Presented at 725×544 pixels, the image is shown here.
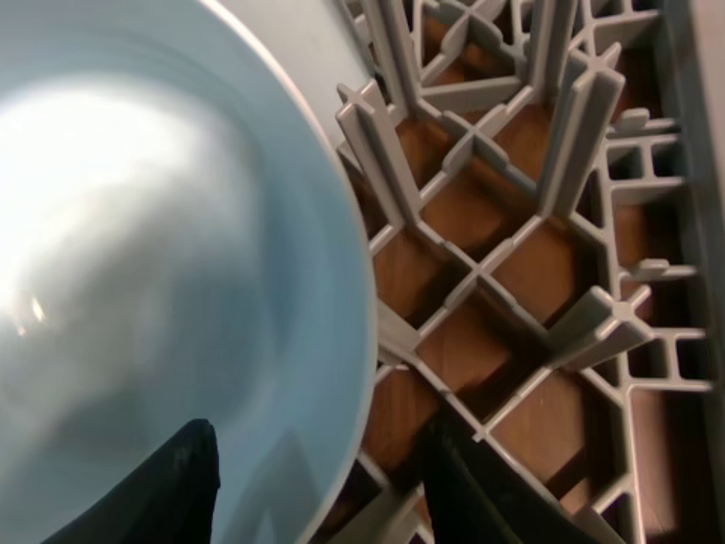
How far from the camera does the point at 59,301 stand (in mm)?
116

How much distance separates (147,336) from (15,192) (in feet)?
0.15

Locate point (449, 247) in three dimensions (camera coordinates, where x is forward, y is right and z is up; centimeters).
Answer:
(17.9, 3.1, 0.9)

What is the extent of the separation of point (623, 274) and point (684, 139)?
1.99 inches

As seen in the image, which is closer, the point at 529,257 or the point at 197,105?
the point at 197,105

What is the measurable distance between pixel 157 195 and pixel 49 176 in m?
0.03

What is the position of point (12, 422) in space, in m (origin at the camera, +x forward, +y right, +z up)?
(0.109, -0.083, -0.036)

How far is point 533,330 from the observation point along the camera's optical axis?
0.17 meters

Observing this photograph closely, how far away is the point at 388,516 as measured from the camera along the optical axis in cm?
16.4

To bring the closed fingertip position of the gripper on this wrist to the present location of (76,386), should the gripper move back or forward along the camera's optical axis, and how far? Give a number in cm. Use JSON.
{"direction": "forward", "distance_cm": 2.1}

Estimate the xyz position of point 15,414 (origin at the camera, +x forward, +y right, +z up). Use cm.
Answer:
(11.0, -8.3, -3.4)

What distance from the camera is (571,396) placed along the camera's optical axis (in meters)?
0.18

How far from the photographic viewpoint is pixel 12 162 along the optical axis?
0.10 m

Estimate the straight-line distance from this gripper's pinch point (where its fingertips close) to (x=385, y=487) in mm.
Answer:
89

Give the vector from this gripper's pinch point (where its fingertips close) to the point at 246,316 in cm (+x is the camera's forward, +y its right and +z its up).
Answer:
(1.6, -1.8, 2.4)

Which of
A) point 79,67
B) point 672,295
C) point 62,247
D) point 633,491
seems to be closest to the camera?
point 79,67

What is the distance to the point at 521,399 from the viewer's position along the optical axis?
0.18 m

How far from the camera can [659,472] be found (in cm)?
16.4

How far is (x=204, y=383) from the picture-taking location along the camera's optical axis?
0.12m

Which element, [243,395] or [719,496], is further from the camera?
[719,496]

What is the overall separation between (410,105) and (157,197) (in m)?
0.13

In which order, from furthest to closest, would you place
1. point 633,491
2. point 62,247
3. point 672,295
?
point 672,295 → point 633,491 → point 62,247

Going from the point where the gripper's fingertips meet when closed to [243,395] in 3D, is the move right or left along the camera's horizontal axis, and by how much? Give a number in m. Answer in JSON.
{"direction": "left", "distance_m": 0.018}

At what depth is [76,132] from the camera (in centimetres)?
10.3

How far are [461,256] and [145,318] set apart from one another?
0.350 ft

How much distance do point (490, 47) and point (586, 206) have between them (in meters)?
0.08
